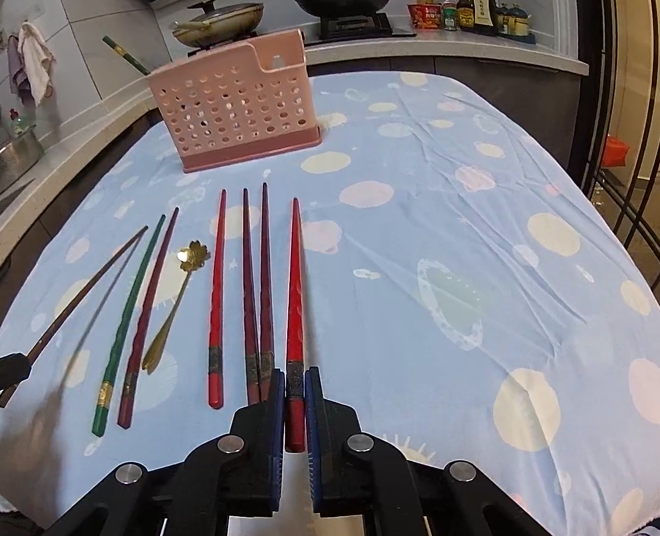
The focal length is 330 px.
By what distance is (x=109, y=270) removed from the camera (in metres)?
0.27

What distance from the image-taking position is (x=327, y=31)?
878 millimetres

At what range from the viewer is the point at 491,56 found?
0.67 metres

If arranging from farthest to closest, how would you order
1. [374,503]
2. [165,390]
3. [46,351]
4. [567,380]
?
[46,351], [165,390], [567,380], [374,503]

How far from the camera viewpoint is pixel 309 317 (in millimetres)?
204

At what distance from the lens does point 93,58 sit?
0.65 m

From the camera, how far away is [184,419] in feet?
0.53

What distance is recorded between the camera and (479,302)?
7.65 inches

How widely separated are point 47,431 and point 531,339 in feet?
1.11

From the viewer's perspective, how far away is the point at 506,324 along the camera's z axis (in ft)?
0.59

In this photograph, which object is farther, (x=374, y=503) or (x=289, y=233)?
(x=289, y=233)

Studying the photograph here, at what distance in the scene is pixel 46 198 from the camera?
424 millimetres

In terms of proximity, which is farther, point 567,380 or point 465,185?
point 465,185

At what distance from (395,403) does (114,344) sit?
0.664 feet

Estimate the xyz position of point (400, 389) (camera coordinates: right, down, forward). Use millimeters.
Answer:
(38, 63, 162)

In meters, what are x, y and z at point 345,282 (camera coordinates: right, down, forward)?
(0.010, 0.010, 0.221)

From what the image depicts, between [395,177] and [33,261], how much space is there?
584 mm

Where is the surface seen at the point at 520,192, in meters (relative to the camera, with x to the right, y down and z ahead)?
(0.183, -0.076, 0.273)

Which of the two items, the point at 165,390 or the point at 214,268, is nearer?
the point at 165,390

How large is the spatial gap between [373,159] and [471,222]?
0.443ft

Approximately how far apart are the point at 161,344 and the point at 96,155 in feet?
2.03

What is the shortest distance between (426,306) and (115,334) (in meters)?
0.23

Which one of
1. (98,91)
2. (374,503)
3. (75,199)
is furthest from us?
(98,91)
